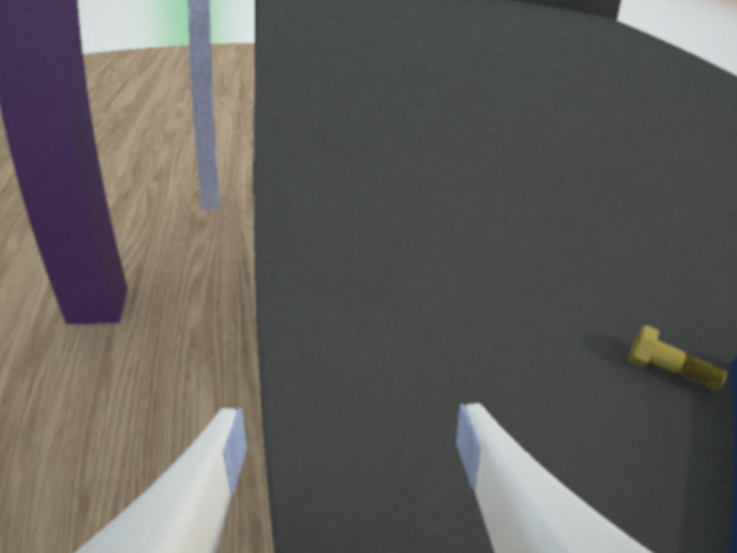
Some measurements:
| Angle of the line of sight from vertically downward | 51 deg |
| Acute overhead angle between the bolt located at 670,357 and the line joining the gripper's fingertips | 36 deg |
